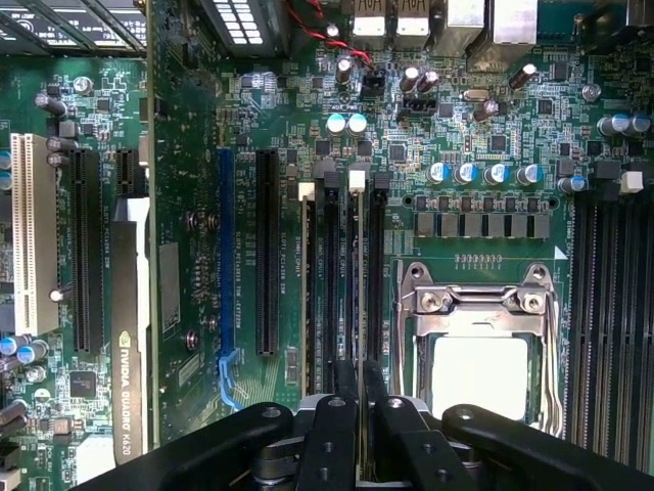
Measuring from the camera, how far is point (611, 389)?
0.18 m

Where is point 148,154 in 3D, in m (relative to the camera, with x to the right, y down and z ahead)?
(-0.049, -0.026, 0.109)

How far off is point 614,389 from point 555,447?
130 millimetres

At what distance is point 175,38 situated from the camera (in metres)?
0.12

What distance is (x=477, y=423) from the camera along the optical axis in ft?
0.33

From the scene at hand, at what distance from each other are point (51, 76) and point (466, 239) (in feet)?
0.66

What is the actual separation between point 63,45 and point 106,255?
92 mm

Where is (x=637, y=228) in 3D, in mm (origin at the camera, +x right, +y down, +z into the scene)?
(141, -10, 180)

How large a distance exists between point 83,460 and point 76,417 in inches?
0.81

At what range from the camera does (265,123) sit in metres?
0.18

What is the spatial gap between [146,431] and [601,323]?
0.629 feet

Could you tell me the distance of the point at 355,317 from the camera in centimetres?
18.1

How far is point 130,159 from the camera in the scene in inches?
6.84

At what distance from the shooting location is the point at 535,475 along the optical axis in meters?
0.09

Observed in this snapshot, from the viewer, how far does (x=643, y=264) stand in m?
0.18

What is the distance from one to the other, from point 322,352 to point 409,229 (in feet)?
0.22

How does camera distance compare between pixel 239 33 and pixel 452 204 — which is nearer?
pixel 239 33

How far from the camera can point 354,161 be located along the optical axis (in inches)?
7.13

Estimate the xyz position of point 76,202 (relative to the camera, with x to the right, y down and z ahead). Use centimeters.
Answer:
(-10.9, -2.1, 17.3)

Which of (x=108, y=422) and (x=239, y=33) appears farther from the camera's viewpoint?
(x=108, y=422)
